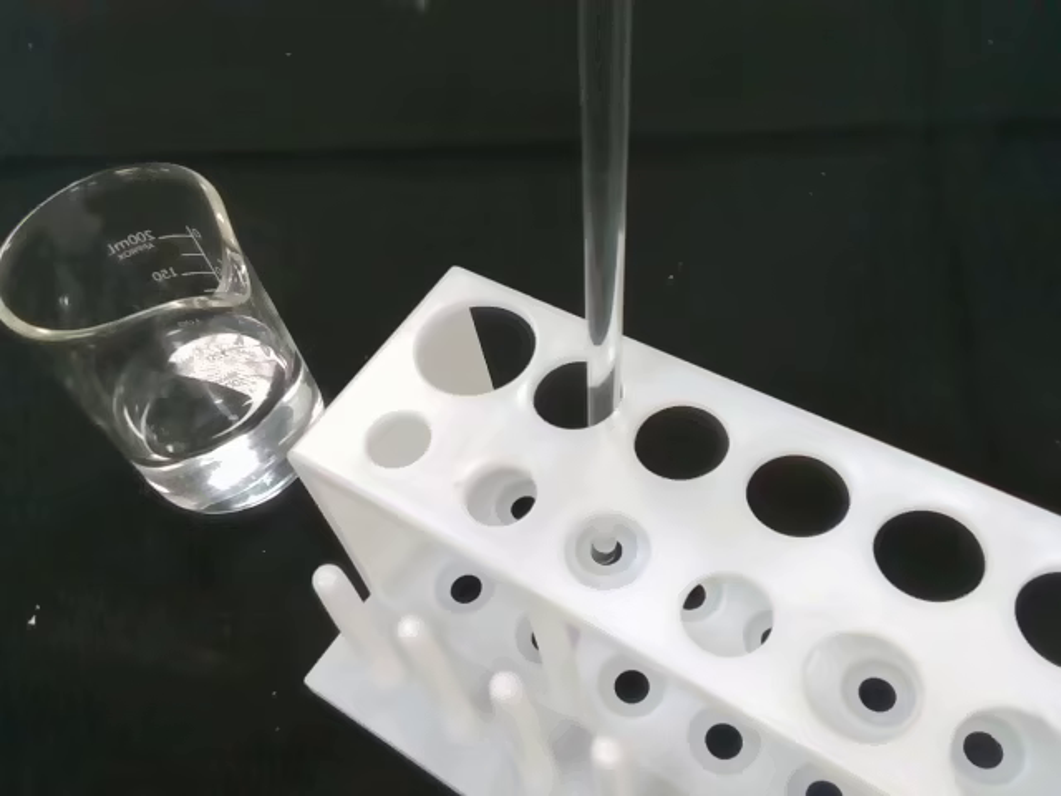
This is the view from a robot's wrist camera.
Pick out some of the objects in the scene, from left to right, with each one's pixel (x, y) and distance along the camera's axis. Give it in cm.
1. glass beaker: [135, 284]; 33.1 cm
2. white plastic test tube rack: [713, 584]; 29.5 cm

